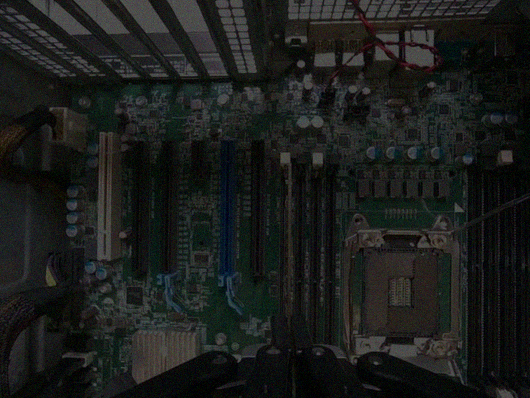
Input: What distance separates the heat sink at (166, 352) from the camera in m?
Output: Roughly 0.219 meters.
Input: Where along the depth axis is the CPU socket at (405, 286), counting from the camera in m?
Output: Roughly 0.217 meters.
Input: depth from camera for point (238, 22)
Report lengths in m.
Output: Roughly 0.154 meters.
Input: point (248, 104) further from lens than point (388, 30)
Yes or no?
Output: Yes.
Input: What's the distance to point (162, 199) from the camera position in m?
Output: Roughly 0.227 meters.
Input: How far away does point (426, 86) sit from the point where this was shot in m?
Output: Roughly 0.209 meters.
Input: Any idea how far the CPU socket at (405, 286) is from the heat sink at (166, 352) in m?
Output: Roughly 0.167 meters.
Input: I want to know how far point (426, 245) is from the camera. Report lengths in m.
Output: Roughly 0.216 meters.
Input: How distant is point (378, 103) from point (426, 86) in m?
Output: Roughly 0.031 meters.
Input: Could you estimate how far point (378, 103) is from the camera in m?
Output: Roughly 0.222 meters.
